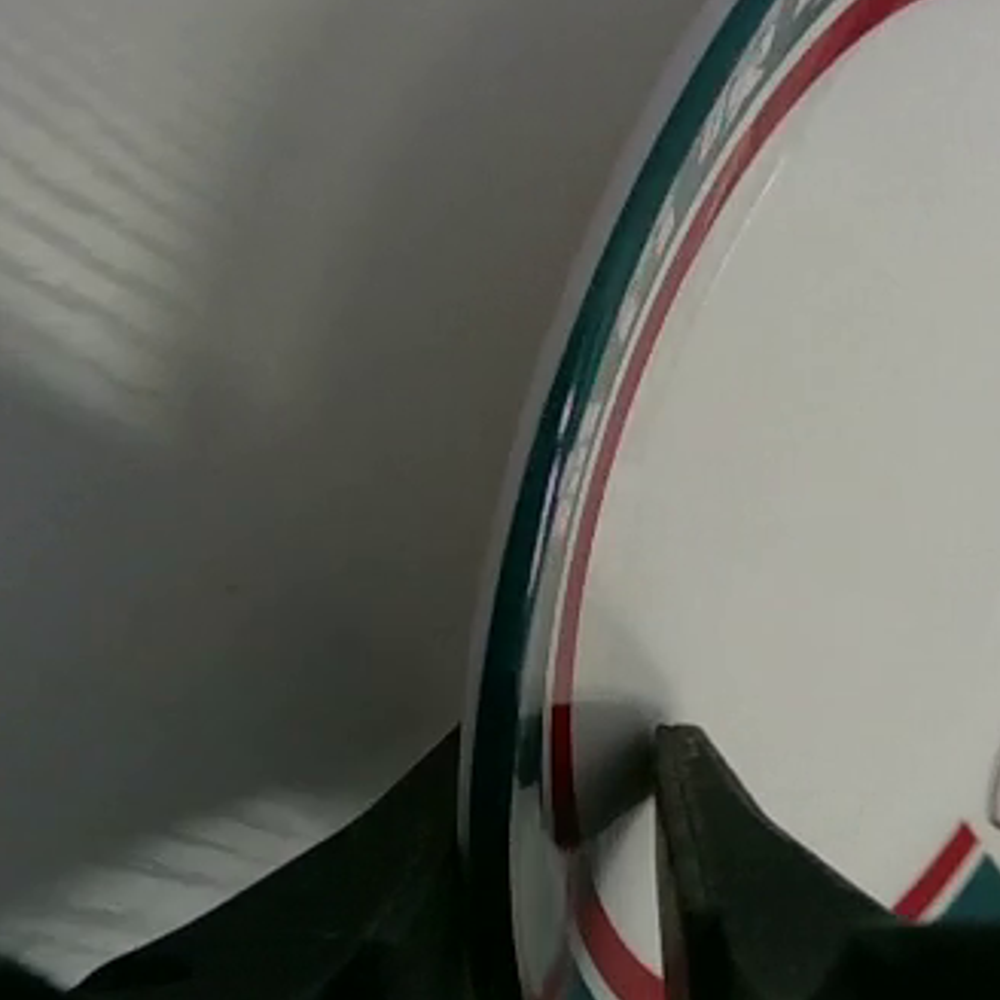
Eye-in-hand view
(1) Is the green-rimmed plate at pixel (919, 385) within 0.021 m of the gripper's line of approach? (Y/N)
Solution: N
(2) What distance is the green-rimmed plate at pixel (919, 385) from the camera at? Tell me briefly.
Solution: The camera is 0.177 m from the green-rimmed plate at pixel (919, 385).
